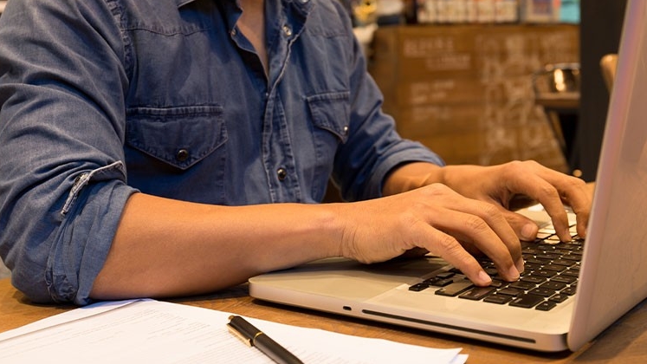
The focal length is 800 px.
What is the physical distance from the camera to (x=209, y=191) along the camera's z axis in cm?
103

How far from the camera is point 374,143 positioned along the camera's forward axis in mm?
1317

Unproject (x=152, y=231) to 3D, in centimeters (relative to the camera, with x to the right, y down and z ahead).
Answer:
(-15, 4, 71)

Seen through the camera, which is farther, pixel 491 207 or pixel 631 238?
pixel 491 207

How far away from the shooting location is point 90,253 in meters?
0.71

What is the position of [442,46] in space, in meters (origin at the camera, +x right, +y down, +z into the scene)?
(0.68, -0.77, 4.52)

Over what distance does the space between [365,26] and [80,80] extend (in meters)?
3.90

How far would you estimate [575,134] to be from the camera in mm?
3565

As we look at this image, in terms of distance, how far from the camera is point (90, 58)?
33.3 inches

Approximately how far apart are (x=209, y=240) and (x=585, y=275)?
14.2 inches

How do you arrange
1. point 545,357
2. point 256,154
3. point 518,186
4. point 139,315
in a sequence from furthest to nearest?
point 256,154, point 518,186, point 139,315, point 545,357

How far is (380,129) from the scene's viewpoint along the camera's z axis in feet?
4.37

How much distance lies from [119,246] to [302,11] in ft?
1.84

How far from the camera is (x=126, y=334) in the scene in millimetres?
611

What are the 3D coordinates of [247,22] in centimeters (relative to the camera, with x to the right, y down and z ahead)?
(-11, -23, 113)

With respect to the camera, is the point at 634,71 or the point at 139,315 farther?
the point at 139,315

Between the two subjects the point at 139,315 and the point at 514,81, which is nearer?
the point at 139,315

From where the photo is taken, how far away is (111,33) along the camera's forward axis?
89 cm

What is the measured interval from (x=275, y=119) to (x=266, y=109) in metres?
0.03

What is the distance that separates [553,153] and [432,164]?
4376mm

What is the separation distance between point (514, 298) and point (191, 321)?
26 cm

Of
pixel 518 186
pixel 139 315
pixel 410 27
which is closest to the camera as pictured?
pixel 139 315

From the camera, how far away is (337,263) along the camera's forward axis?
763 mm
